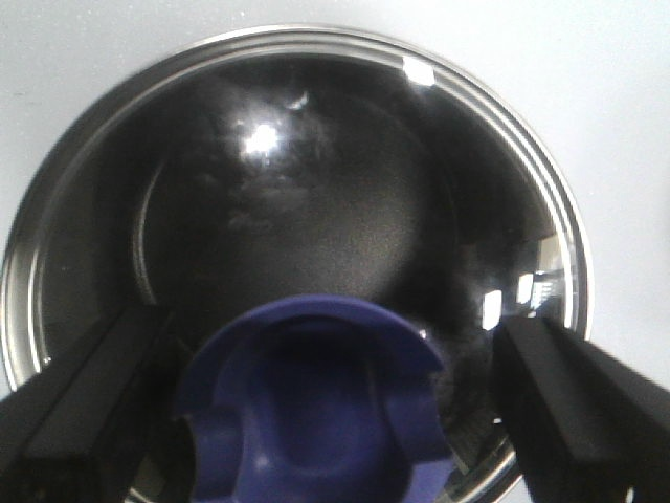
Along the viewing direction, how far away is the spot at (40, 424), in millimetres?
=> About 73 millimetres.
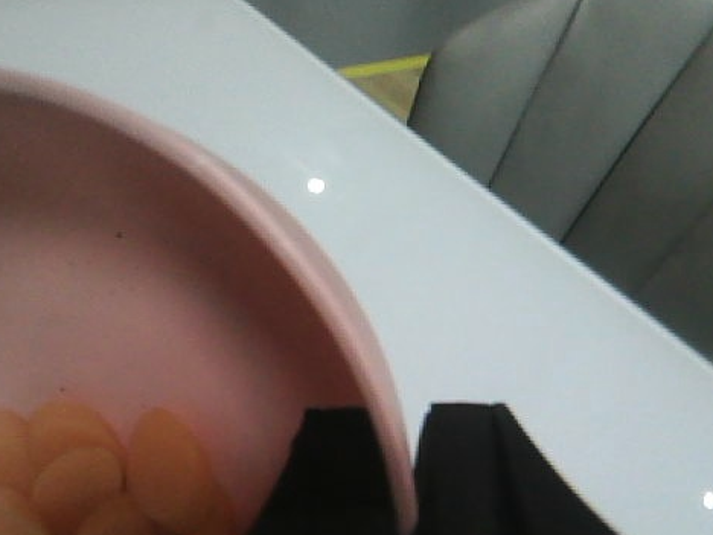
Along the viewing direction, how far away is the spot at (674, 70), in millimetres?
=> About 847 millimetres.
